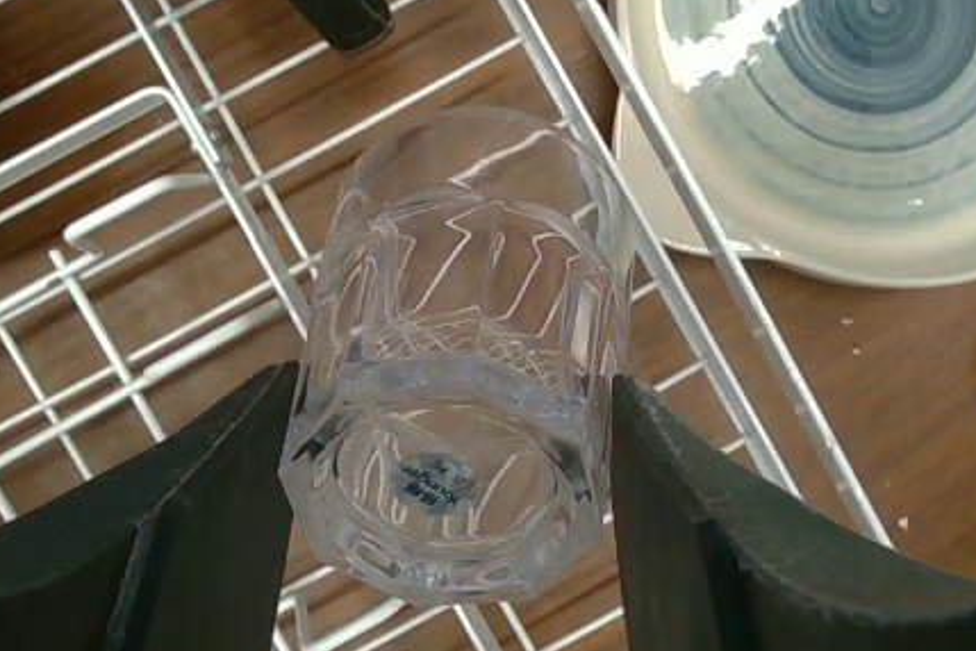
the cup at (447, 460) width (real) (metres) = 0.048
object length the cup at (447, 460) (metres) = 0.086
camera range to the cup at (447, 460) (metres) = 0.127
